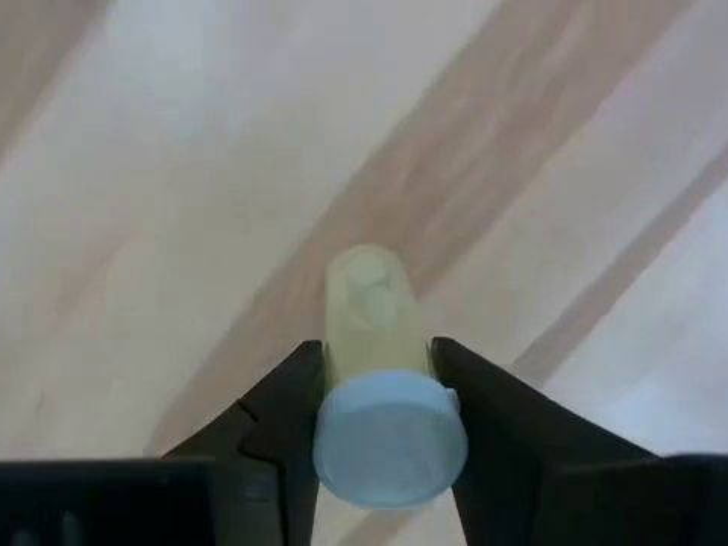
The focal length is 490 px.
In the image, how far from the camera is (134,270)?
164 mm

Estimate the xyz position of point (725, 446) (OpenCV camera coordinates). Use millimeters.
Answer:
(147, 71, 209)

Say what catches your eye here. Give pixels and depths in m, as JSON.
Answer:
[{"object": "pale yellow-green bottle", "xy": [373, 337], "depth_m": 0.097}]

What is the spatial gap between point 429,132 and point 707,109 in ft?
0.309

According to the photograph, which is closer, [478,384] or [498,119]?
[478,384]

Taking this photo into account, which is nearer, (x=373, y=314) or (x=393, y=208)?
(x=373, y=314)

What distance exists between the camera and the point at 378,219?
16.9 centimetres

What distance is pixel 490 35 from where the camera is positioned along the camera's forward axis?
0.159 metres

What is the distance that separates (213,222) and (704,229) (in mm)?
174

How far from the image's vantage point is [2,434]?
17.2 centimetres

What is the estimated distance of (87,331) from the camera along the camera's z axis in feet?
0.548

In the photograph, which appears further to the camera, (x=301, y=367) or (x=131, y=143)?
(x=131, y=143)

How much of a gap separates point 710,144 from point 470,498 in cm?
16.0

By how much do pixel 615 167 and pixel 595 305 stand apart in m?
0.050

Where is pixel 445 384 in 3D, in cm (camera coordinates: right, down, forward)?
(1.4, 2.0, 8.9)

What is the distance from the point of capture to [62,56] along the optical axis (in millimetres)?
146

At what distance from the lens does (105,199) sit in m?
0.157

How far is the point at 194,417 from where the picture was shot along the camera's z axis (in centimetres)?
17.9
